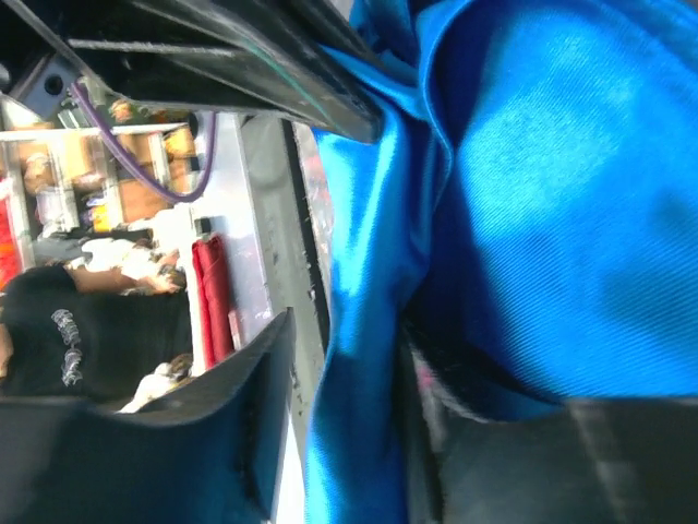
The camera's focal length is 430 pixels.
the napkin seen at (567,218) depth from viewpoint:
0.082 metres.
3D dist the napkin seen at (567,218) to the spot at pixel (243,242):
0.386 metres.
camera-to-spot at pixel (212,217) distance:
0.692 metres.
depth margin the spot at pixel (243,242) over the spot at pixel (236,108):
0.315 metres.
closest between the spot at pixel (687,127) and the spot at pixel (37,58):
The spot at pixel (687,127).
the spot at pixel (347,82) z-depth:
0.103 metres.
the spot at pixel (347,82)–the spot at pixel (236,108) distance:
0.038 metres.
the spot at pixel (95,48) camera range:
0.111 metres.
